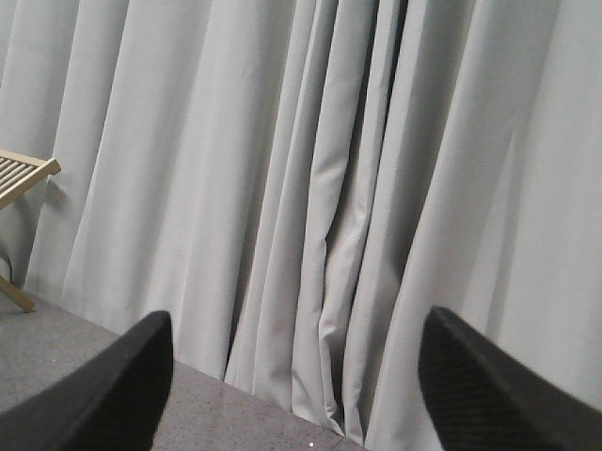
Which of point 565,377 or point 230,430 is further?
point 230,430

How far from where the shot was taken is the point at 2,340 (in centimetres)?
69.6

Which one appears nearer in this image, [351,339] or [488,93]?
[488,93]

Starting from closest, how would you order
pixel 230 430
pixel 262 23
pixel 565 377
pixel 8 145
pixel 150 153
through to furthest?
pixel 565 377, pixel 230 430, pixel 262 23, pixel 150 153, pixel 8 145

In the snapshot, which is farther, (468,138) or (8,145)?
(8,145)

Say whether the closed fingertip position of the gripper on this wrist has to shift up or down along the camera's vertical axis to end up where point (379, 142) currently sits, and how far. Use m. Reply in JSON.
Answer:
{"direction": "up", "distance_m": 0.126}

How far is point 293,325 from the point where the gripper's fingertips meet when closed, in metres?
0.565

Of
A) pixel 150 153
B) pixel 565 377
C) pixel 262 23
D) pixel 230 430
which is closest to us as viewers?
pixel 565 377

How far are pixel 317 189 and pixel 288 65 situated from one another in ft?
0.598

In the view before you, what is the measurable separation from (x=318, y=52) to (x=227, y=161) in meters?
0.209

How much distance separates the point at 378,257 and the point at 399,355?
4.84 inches

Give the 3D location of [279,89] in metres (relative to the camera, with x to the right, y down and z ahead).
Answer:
(-0.038, -0.196, 0.720)

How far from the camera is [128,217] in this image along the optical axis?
0.794 m

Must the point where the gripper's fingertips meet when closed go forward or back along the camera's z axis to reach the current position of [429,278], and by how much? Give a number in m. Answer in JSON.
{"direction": "forward", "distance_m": 0.447}

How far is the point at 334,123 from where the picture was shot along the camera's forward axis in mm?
614

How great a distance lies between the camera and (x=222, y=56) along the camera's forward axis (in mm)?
709

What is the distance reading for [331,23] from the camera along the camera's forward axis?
0.629 m

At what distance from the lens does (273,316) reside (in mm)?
651

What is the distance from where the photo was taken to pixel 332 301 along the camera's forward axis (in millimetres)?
598

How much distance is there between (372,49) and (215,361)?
0.511m

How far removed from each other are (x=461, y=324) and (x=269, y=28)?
67.5cm

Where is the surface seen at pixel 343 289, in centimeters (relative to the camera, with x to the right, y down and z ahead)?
(5.1, 9.6, 59.4)

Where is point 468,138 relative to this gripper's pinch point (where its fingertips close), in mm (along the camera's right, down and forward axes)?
(194, -123, 431)

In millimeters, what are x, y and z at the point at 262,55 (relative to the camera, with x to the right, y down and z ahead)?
(-63, -241, 698)

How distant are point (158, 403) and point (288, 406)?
610 mm

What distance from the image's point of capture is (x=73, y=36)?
0.864 metres

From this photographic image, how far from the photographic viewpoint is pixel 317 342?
2.015 ft
